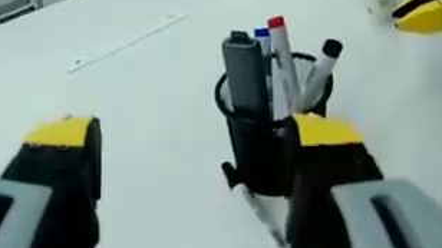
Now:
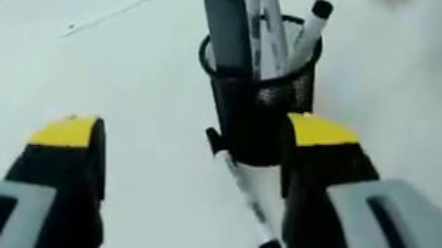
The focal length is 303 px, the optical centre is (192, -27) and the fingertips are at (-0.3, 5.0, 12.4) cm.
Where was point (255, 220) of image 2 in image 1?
[275, 246]
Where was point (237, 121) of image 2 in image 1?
[253, 155]
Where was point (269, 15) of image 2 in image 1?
[279, 53]
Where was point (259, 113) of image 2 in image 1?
[275, 148]
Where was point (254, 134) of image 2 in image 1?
[269, 164]
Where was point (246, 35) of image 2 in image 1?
[262, 78]
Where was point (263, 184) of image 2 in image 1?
[280, 211]
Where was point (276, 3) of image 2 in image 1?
[286, 42]
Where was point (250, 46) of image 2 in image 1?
[266, 88]
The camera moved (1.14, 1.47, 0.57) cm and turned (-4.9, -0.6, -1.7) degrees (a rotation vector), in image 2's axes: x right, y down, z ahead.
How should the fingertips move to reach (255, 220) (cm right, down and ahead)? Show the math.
Match in image 1: (275, 246)
Lens distortion: too large to triangulate
Depth by eye ≈ 14.5 cm
Right of the camera ≈ 4.2 cm
Down from the camera ≈ 16.1 cm
From the fingertips = (right, down, depth) - fingertips = (4.2, 16.1, 14.5) - (-0.3, 5.0, 12.4) = (4.5, 11.1, 2.1) cm
Between the fingers? no
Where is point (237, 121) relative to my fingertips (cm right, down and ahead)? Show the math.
Match in image 1: (253, 155)
Lens distortion: too large to triangulate
Depth by eye ≈ 19.2 cm
Right of the camera ≈ 3.2 cm
Down from the camera ≈ 10.3 cm
From the fingertips = (right, down, depth) - fingertips = (3.2, 10.3, 19.2) - (-0.3, 5.0, 12.4) = (3.5, 5.3, 6.8) cm
Between the fingers? no
